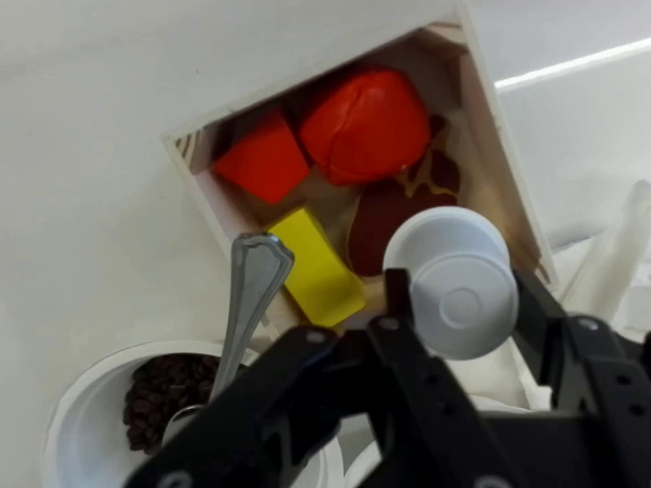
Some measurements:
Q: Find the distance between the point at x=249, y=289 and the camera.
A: Approximately 0.206 m.
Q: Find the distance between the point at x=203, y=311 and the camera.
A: Approximately 0.297 m.
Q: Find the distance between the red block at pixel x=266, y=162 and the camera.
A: Approximately 0.225 m.
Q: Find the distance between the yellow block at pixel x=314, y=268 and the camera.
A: Approximately 0.249 m.
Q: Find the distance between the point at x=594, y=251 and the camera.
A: Approximately 0.246 m.
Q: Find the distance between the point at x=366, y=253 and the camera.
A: Approximately 0.267 m.
